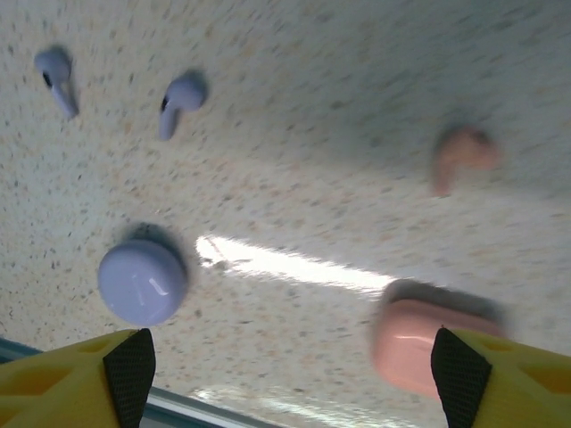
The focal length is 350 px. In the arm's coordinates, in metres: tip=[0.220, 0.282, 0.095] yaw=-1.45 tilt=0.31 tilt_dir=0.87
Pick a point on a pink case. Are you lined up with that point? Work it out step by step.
Pink case: at (409, 325)
Where the gripper would land: (328, 248)
Offset right in the picture ≈ 0.039 m
Offset up in the picture ≈ -0.031 m
Picture right, in the arm's axes = (cos(yaw), sin(yaw)) = (cos(-1.45), sin(-1.45)) = (0.121, -0.993)
Picture up, in the arm's axes = (-sin(yaw), cos(yaw)) = (0.993, 0.121)
Move = offset right × picture right + offset up × picture up = 0.039 × (0.121, -0.993) + (-0.031) × (0.993, 0.121) = (-0.026, -0.042) m
Goal = tip + move = (0.220, 0.282) + (-0.026, -0.042) = (0.194, 0.240) m
Distance to move = √((-0.026)² + (-0.042)²) = 0.049 m
Lined up (within 0.02 m)? 0.049 ≥ 0.02, so no
